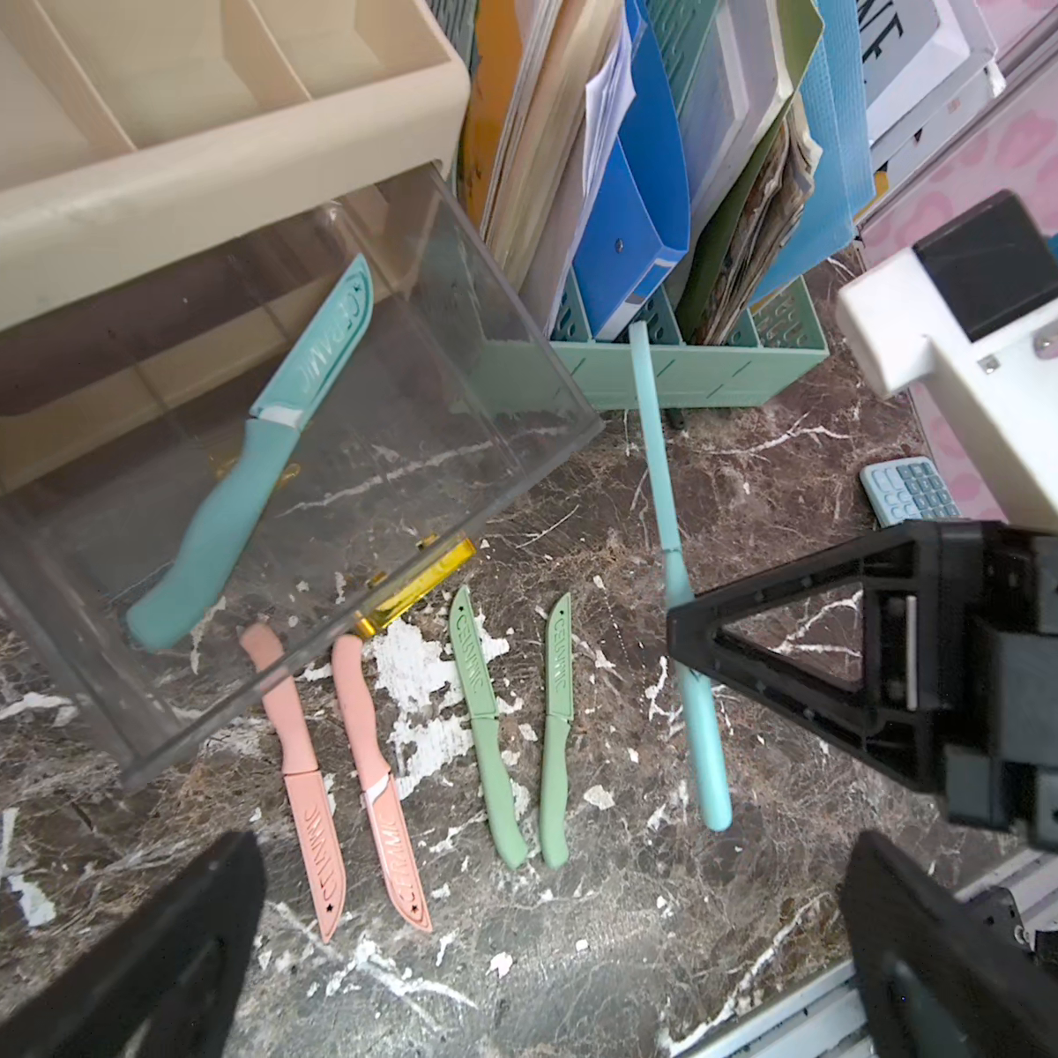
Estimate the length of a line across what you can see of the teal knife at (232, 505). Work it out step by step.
True size ~ 16.5 cm
Edge pixels: (147, 647), (371, 276)
Size in the image = sqrt((371 - 147)**2 + (647 - 276)**2) = 433 px
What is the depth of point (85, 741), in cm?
31.3
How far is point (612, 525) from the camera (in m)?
0.485
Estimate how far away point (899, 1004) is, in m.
0.082
